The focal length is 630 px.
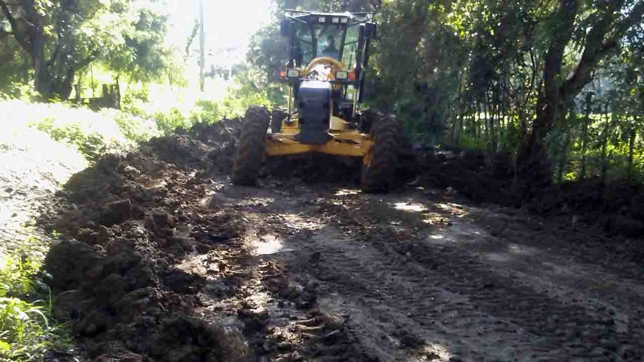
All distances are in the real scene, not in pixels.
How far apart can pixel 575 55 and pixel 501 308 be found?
6148 millimetres

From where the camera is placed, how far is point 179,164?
12305 millimetres

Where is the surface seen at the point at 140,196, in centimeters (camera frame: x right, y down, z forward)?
(-240, 21, 828)

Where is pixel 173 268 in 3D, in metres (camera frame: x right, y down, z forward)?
(-1.40, 0.83, 5.94)

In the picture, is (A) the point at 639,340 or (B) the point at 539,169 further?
(B) the point at 539,169

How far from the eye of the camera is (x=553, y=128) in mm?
9797

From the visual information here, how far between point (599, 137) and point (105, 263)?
286 inches

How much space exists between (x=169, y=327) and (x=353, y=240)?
3336mm

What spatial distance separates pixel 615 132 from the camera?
9055 mm

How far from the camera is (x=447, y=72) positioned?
40.1 feet

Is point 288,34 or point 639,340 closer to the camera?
point 639,340

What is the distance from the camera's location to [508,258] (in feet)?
21.9

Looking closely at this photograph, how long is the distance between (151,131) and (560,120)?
9.65 m

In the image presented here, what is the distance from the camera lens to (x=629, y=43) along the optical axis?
8398mm

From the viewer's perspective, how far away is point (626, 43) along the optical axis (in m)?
8.47

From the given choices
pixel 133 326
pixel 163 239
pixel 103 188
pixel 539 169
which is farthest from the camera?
pixel 539 169

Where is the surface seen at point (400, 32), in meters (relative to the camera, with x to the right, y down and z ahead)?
(1.85, -3.48, 14.72)

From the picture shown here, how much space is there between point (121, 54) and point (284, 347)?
19.4m

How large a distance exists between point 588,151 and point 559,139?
1.70 ft

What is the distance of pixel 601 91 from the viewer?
31.0 ft

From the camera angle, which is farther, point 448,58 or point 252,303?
point 448,58

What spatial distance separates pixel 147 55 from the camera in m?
26.6

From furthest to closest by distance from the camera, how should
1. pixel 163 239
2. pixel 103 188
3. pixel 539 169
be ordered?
1. pixel 539 169
2. pixel 103 188
3. pixel 163 239
